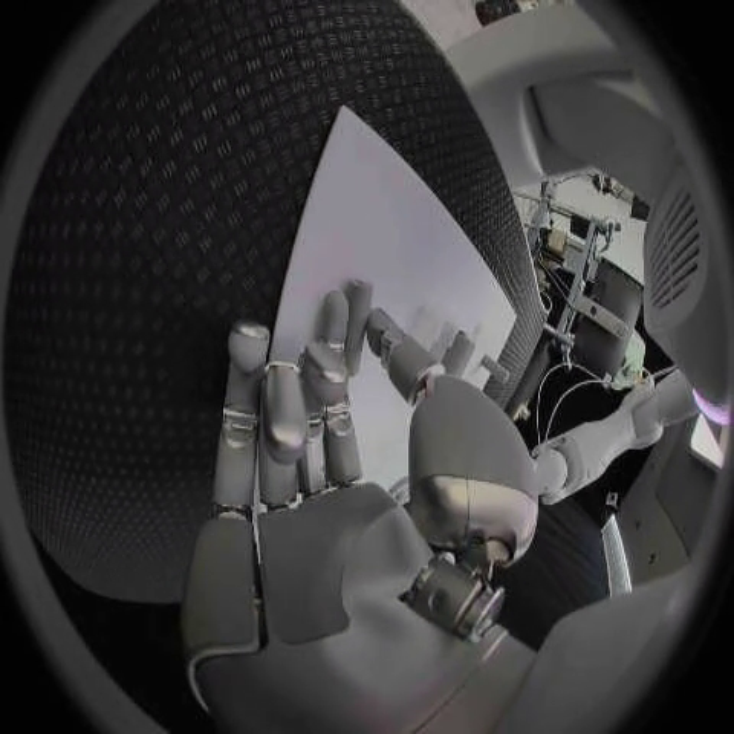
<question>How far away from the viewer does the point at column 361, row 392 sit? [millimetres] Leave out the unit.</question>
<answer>169</answer>
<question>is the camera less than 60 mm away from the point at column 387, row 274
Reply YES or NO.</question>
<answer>NO</answer>
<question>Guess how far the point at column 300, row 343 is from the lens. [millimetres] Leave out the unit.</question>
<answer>122</answer>
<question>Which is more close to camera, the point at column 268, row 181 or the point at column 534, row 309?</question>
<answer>point at column 268, row 181</answer>
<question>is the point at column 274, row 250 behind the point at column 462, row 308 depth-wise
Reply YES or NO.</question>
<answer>NO</answer>
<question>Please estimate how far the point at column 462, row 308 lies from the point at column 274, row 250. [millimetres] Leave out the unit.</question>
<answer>181</answer>
